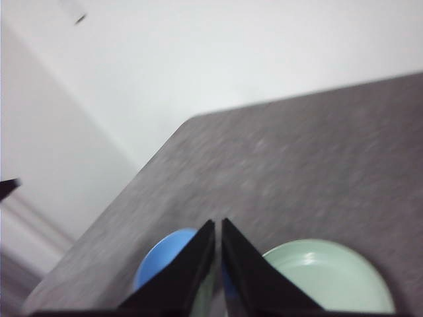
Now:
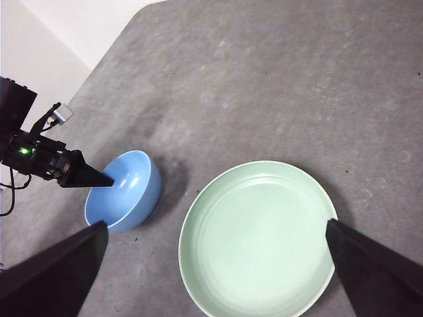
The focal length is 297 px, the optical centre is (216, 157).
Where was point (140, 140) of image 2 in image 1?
[185, 224]
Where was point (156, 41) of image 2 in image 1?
[201, 142]
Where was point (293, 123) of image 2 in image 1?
[333, 208]
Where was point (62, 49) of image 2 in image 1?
[115, 151]
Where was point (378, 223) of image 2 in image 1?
out of view
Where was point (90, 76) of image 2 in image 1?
[141, 171]
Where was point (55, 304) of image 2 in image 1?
on the gripper
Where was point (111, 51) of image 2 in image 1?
[161, 150]
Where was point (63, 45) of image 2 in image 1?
[116, 147]
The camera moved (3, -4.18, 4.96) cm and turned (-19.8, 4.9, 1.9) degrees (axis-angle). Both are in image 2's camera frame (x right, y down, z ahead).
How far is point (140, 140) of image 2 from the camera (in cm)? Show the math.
Match in image 1: (185, 224)
Lens distortion: small
Corrected for the turn = (185, 224) rotated by (19.8, -4.9, -1.9) degrees = (160, 122)
Parallax in x = 160 - 140 = 20 px
Pixels from centre = 160 - 216 = -56 px
Depth = (focal length × move right - pixels from centre × move ahead) / parallax = (297 × 3 - (-56) × 4.96) / 20 = (891 - (-277.76)) / 20 = 1168.76 / 20 = 58.4 cm
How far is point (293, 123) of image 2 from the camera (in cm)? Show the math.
Match in image 1: (333, 208)
Lens distortion: small
Corrected for the turn = (333, 208) rotated by (19.8, -4.9, -1.9) degrees = (305, 101)
Parallax in y = 101 - 123 = -22 px
Pixels from centre = 101 - 157 = -56 px
Depth = (focal length × move down - pixels from centre × move ahead) / parallax = (297 × (-4.18) - (-56) × 4.96) / (-22) = (-1241.46 - (-277.76)) / (-22) = -963.7 / (-22) = 43.8 cm
